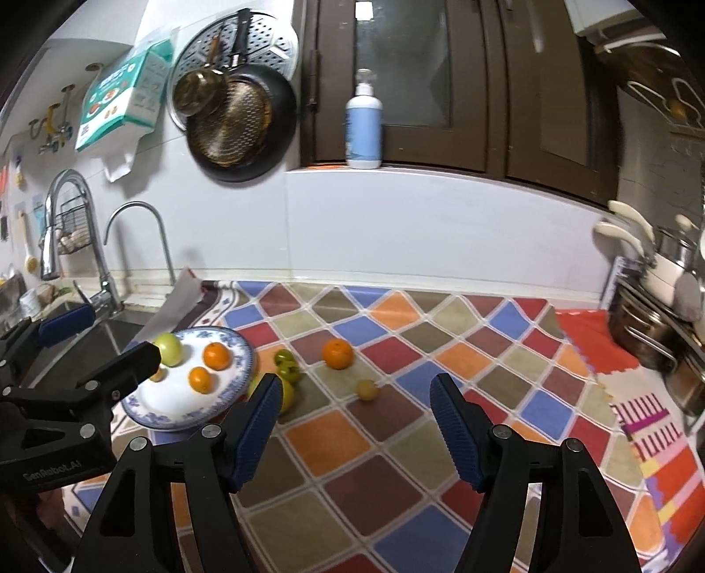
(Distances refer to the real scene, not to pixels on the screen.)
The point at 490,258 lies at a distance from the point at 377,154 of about 28.0 centimetres.
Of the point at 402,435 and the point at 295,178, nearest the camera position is the point at 402,435.
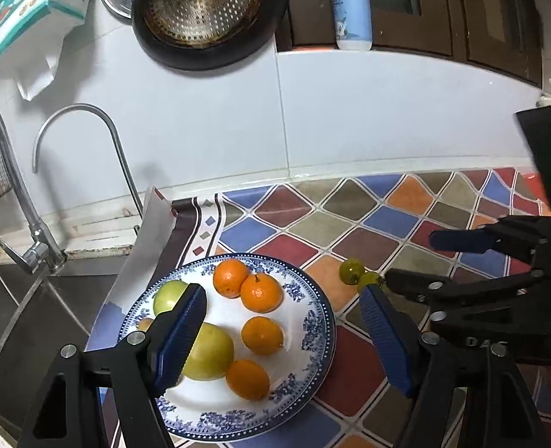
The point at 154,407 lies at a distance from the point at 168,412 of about 15.9 centimetres.
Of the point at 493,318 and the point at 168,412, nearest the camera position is the point at 493,318.
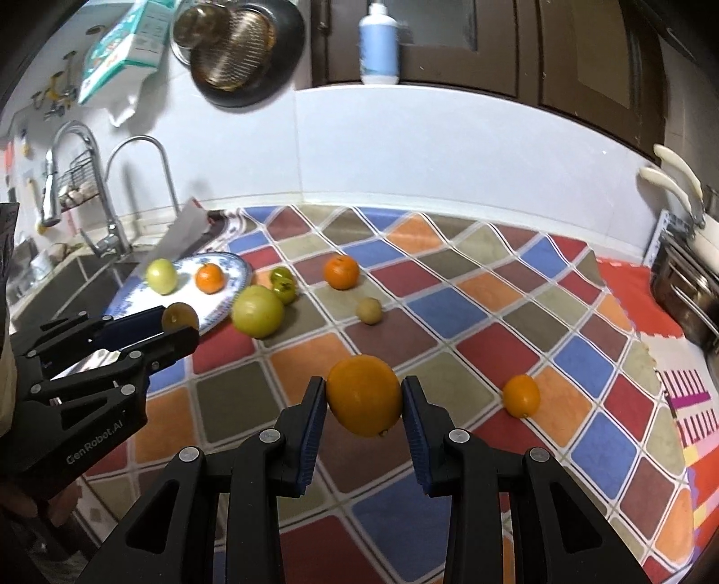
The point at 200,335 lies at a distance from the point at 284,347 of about 9.2 centimetres.
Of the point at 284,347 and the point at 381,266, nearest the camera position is the point at 284,347.
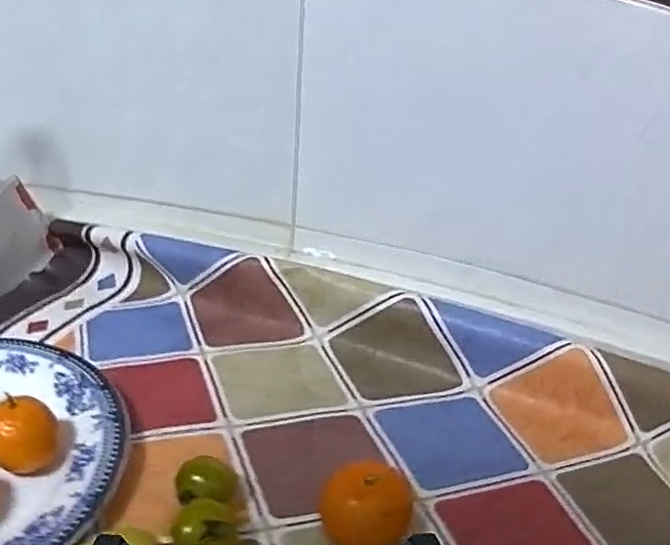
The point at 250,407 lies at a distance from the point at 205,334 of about 8.6 centimetres.
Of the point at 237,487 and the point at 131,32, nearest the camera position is the point at 237,487.
